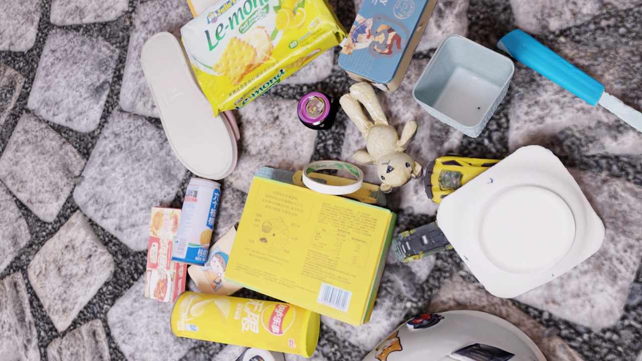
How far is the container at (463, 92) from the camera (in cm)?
57.8
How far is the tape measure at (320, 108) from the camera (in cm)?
68.8
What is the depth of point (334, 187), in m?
0.64
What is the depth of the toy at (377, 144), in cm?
63.7
